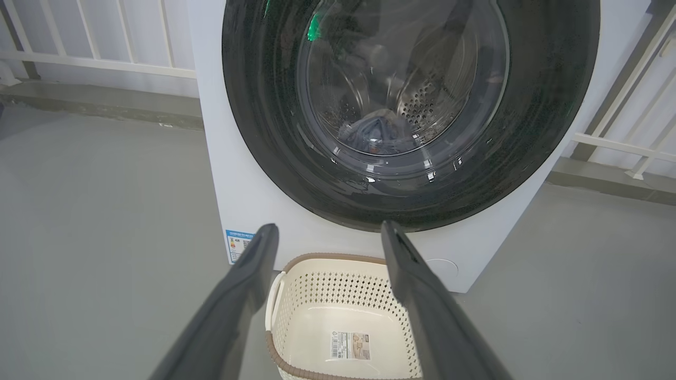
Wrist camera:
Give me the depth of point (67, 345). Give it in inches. I'd say 16.3 inches.
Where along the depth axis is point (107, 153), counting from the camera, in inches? Roughly 33.1 inches from the viewpoint.
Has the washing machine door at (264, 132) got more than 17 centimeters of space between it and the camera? yes
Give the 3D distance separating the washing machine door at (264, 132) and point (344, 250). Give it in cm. I'd say 29.4 centimeters.
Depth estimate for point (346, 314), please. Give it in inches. 21.1 inches.
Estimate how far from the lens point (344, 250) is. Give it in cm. Its depth is about 53.7 centimeters.
